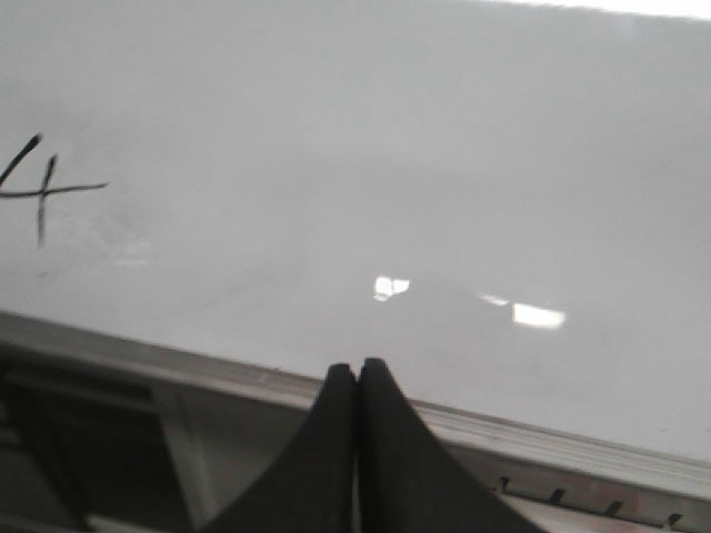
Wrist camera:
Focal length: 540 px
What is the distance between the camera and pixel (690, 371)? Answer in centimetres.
28.0
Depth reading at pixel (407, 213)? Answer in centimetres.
30.1
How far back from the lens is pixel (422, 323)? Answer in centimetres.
30.0
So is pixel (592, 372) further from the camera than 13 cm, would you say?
yes
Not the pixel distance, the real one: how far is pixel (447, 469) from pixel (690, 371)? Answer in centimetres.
26.1
